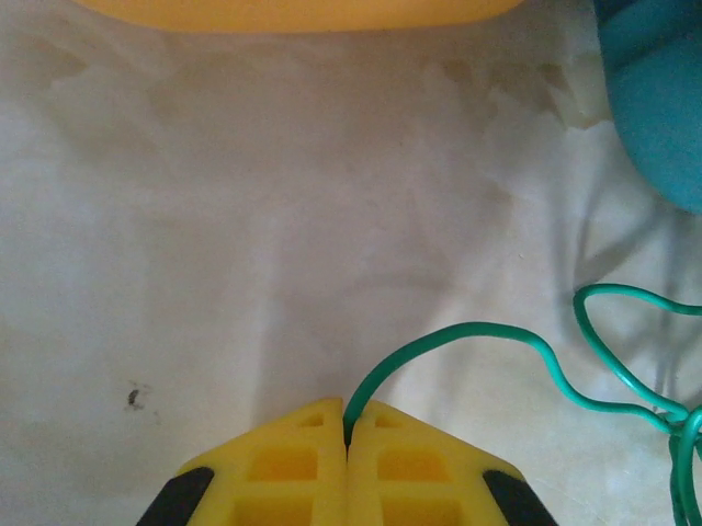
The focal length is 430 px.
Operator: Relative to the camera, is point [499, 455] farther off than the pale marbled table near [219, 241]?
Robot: Yes.
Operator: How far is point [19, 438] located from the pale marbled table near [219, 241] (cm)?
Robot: approx 4.9cm
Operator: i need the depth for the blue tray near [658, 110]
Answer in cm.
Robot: Estimated at 11.1cm.
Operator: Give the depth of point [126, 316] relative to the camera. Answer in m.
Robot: That's 0.082m.
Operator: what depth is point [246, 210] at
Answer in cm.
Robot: 9.3cm from the camera.
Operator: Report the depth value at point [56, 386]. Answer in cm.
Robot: It's 7.7cm away.
